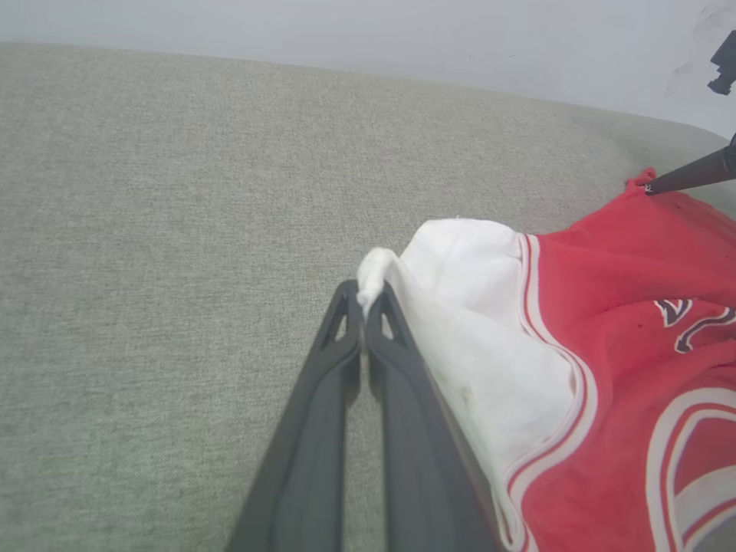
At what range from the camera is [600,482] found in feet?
0.533

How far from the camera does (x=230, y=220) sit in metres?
0.208

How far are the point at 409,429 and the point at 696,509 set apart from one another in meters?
0.203

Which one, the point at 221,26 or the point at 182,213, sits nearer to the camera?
the point at 182,213

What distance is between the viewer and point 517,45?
566mm

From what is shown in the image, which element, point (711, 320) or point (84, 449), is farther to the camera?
point (711, 320)

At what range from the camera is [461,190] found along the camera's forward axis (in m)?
0.263

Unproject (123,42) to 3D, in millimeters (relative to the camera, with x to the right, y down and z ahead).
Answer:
(-320, -305, 473)

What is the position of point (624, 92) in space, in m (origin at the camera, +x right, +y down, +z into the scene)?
(0.485, -0.348, 0.669)

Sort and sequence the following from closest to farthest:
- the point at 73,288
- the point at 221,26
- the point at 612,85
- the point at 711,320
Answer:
the point at 73,288 < the point at 711,320 < the point at 221,26 < the point at 612,85

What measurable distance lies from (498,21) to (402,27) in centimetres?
14.7

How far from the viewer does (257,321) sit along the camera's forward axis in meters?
0.177

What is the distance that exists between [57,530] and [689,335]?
0.316m

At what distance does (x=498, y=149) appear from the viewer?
0.312 metres

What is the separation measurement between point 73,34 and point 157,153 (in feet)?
1.347

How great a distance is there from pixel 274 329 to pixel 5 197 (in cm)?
15.9

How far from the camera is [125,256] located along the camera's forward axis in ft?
0.598

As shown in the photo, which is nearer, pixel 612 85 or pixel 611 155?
pixel 611 155

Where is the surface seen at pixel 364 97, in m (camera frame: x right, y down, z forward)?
(-0.003, -0.158, 0.326)

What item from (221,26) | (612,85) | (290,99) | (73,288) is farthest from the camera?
(612,85)

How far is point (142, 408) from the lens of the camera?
148 mm

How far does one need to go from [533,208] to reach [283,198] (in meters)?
0.176

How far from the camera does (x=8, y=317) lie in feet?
0.511
